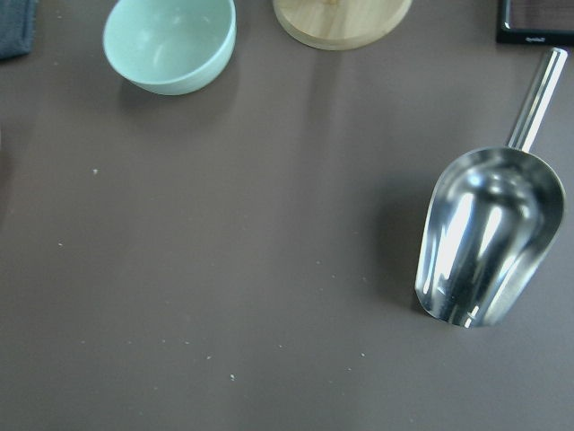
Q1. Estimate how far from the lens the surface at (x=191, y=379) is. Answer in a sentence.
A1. I'd say 34.7 cm.

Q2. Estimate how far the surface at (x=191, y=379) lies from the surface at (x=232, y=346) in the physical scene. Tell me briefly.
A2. Estimated: 4.3 cm.

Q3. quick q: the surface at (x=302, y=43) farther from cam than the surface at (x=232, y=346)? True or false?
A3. True.

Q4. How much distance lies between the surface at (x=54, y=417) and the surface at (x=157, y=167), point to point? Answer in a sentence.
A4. It's about 23.6 cm.

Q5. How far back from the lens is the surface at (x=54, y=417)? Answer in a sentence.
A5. Its depth is about 35.2 cm.

